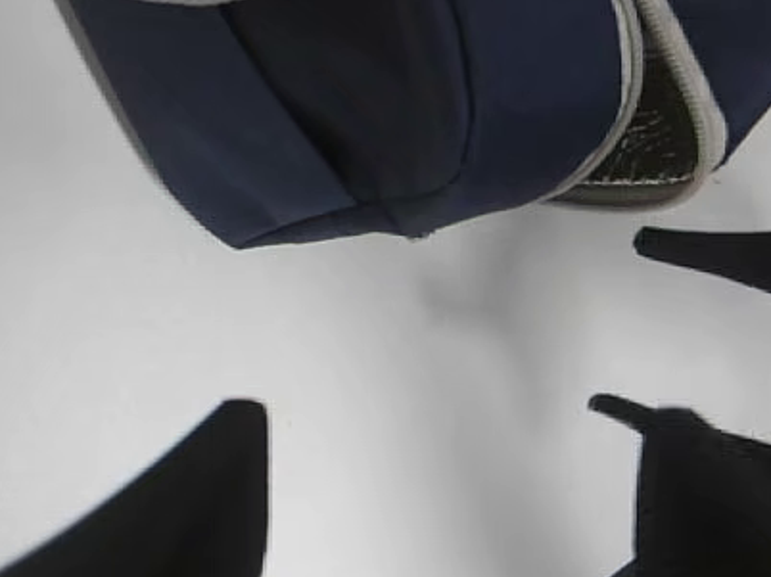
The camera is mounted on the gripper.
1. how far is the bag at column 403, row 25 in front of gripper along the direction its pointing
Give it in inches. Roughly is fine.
3
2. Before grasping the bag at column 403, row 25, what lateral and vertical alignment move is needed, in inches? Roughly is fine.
left 0 / up 2
